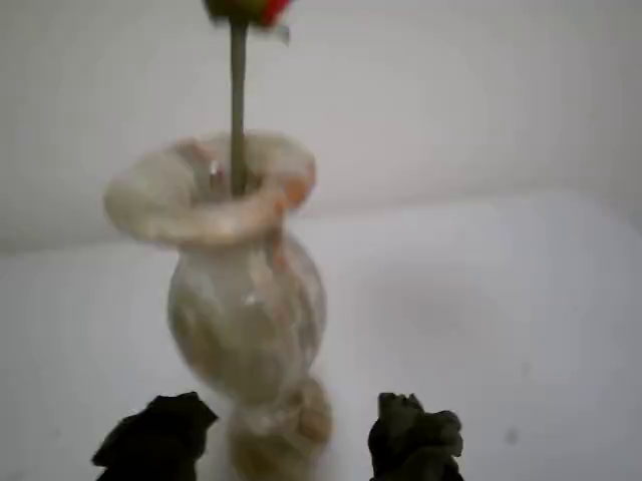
pixel (x=500, y=364) distance to camera (mm) ... 257
Euclidean pixel (x=133, y=406)–pixel (x=68, y=157) (mm) ... 312
distance from camera to pixel (x=133, y=406) (mm) ... 265
farther object (pixel (x=76, y=284) | pixel (x=152, y=23)) ... pixel (x=76, y=284)
